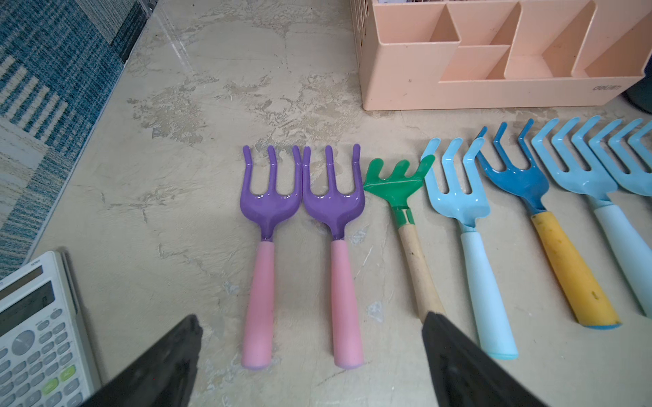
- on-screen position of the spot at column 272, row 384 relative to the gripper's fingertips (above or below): below
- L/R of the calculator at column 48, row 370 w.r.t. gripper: left
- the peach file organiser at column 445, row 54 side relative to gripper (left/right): right
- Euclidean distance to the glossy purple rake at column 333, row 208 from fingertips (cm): 16.8
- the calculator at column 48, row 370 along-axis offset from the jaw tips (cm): 5.0
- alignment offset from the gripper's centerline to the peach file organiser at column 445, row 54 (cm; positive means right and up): (13.6, 10.6)
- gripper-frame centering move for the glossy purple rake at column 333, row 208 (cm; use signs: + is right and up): (1.9, -3.8)
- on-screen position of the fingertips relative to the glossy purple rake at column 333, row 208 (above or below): below
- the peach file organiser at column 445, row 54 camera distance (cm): 24.1
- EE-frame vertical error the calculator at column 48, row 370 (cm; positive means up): -12.6
